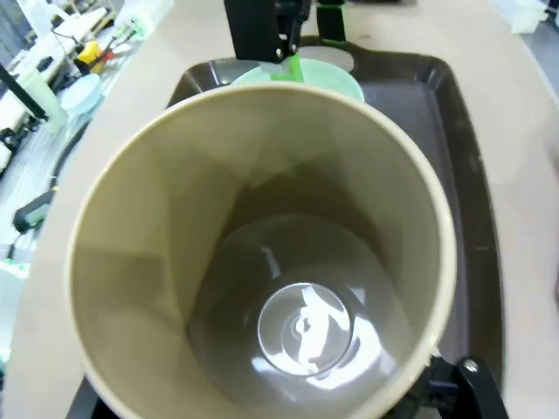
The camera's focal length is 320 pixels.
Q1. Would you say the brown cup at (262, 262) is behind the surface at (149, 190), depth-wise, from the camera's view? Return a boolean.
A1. True

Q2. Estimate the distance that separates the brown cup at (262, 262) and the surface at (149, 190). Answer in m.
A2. 0.072 m.

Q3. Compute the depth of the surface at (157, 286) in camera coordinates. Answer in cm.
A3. 11.9 cm.

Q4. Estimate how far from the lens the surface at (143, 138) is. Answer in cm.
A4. 10.1 cm.

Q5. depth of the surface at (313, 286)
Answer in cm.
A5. 16.0 cm.

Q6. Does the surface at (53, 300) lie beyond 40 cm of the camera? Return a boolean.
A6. False

